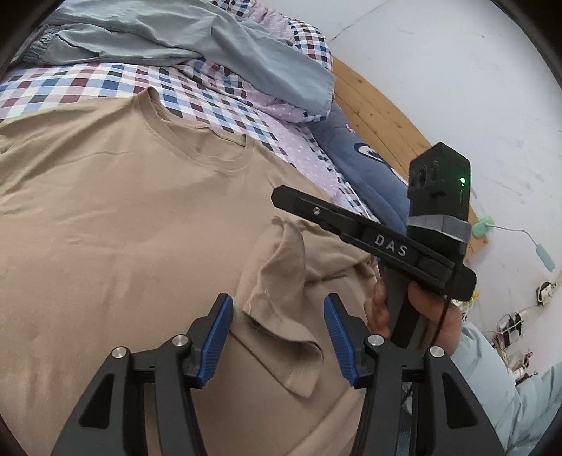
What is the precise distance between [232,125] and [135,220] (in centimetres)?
27.8

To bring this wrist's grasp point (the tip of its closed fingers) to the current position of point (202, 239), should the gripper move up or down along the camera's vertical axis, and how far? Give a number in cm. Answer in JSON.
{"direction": "up", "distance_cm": 3.8}

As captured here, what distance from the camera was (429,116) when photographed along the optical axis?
71.9cm

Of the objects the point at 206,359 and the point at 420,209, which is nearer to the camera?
the point at 206,359

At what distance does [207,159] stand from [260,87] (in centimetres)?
46.1

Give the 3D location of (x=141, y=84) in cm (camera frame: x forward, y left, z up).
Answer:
(20.3, 19.9, 23.2)

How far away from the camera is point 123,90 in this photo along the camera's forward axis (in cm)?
17.2

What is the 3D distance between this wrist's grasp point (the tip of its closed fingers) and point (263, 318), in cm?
1.6

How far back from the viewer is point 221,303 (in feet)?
0.352

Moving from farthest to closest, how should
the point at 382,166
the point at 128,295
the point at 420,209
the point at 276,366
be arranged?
the point at 382,166 > the point at 420,209 > the point at 276,366 > the point at 128,295

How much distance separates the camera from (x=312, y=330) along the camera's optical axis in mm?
174

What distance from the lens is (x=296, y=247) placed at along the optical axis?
0.527 feet

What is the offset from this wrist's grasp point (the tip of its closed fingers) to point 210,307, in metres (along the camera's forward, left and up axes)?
(-0.005, 0.041, -0.005)

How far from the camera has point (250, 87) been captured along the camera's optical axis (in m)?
0.483

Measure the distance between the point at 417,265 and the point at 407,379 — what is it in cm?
7.3

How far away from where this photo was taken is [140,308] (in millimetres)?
95

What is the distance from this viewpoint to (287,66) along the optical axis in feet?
1.655

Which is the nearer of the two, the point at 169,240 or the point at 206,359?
the point at 206,359

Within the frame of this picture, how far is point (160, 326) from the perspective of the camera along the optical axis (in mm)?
98

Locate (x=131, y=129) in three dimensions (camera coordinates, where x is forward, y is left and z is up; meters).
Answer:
(0.158, 0.147, 0.115)

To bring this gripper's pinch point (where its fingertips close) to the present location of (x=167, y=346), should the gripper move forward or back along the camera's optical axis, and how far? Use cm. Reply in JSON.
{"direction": "back", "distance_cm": 6.1}

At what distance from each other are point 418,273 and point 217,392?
0.447 feet

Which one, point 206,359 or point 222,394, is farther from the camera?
point 222,394

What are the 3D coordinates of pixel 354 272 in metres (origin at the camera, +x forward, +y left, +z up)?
(0.293, -0.111, -0.041)

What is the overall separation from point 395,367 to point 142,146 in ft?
0.787

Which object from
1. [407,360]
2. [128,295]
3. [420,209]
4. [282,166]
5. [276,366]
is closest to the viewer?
[407,360]

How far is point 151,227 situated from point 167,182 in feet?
0.176
